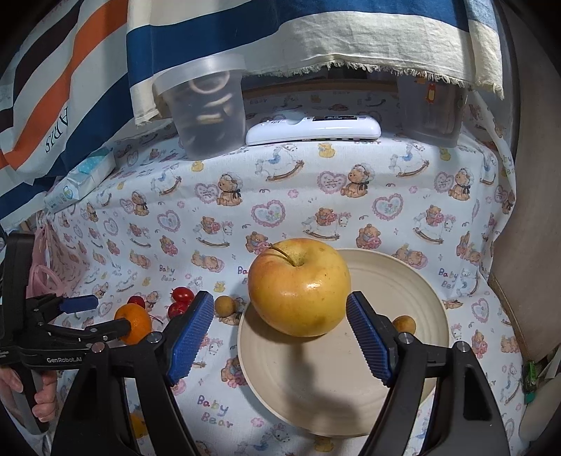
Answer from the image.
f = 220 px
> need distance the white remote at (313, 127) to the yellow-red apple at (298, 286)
Roughly 146 mm
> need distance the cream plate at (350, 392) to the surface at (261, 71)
Roughly 344 mm
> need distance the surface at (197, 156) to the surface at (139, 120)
Roughly 81 mm
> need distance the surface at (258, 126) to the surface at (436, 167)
Roughly 197 mm
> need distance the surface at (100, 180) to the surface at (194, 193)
Roughly 244 mm
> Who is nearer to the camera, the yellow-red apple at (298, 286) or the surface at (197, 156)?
The yellow-red apple at (298, 286)
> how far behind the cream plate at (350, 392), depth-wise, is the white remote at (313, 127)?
Roughly 51 mm
